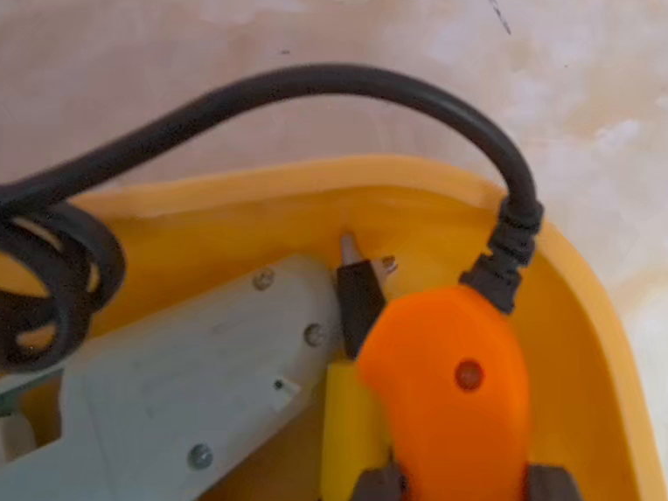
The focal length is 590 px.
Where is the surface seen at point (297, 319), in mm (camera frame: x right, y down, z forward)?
(-7, 14, 145)

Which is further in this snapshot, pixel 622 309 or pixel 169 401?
pixel 622 309

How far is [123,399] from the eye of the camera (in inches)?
5.55

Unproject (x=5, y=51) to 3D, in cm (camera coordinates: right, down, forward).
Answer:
(-8.9, -5.4, 18.2)

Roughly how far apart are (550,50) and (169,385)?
5.37 inches

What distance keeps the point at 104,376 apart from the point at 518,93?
128mm

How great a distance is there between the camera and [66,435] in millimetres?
141

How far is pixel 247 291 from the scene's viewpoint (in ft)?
0.481

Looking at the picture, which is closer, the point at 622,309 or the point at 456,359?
the point at 456,359

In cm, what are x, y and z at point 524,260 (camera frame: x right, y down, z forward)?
(3.6, 0.2, 10.7)

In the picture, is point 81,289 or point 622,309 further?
point 622,309

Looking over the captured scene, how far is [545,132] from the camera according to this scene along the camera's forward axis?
0.171 metres

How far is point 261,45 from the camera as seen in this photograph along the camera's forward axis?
17.8cm

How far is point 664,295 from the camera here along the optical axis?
0.166m

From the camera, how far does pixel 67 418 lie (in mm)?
142

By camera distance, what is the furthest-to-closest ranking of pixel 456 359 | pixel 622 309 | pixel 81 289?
pixel 622 309
pixel 81 289
pixel 456 359

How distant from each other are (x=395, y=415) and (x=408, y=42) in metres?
0.122

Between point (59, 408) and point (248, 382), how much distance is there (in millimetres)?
38

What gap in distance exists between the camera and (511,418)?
0.080 m

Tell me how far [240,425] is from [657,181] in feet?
0.441

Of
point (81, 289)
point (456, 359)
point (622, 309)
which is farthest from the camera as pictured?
point (622, 309)

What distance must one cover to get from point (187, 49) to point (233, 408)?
0.097 meters

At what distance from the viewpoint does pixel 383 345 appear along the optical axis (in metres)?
0.088
